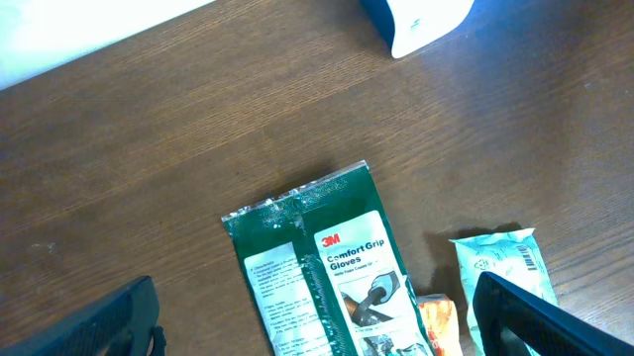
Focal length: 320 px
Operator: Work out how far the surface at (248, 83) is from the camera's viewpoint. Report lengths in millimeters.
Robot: Approx. 326 mm.
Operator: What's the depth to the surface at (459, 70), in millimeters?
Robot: Approx. 328 mm.
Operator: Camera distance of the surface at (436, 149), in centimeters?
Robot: Approx. 31.6 cm.
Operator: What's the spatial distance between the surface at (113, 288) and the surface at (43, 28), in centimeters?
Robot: Approx. 24.7 cm.
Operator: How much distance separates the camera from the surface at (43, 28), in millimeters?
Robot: Approx. 290 mm.
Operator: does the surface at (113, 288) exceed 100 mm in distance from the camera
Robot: Yes.
